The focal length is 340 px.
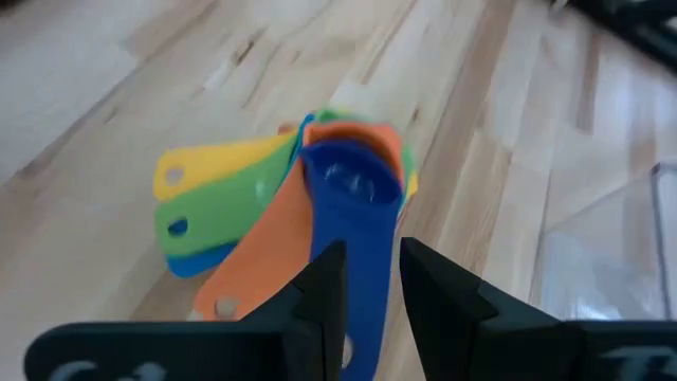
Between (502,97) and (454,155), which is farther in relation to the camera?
(502,97)

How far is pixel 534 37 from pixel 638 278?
29.6cm

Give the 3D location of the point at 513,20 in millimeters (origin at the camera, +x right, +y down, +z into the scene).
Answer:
(214, -216, 423)

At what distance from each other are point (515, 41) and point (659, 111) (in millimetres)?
219

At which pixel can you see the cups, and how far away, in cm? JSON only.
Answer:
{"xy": [349, 168], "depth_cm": 17.4}

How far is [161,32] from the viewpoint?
269mm

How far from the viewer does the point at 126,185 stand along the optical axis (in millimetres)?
219

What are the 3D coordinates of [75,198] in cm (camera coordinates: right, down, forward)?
(-16.3, 0.3, 20.7)

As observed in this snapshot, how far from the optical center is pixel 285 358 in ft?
0.12

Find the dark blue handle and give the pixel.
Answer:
(349,254)

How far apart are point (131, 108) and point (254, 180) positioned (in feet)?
0.44

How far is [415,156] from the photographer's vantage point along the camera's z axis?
0.30 meters

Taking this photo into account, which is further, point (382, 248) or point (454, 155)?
point (454, 155)

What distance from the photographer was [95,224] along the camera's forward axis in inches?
8.06

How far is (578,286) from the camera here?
0.964ft

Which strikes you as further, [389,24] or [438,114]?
[389,24]

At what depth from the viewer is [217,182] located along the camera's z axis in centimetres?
17.3

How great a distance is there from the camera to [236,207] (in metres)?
0.17
